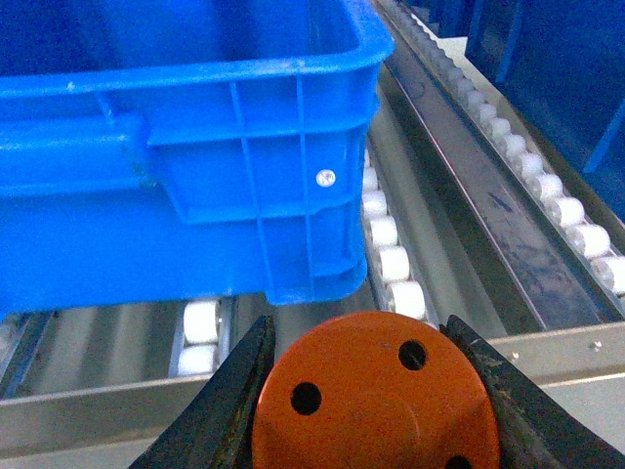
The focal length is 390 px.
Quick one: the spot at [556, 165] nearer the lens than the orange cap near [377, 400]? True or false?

False.

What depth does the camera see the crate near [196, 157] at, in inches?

7.2 in.

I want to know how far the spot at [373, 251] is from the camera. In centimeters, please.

32.0 cm.

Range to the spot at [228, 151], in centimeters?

18.3 cm.

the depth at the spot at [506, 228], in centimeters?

30.7 cm.

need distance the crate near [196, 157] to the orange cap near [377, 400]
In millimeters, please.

148 mm.

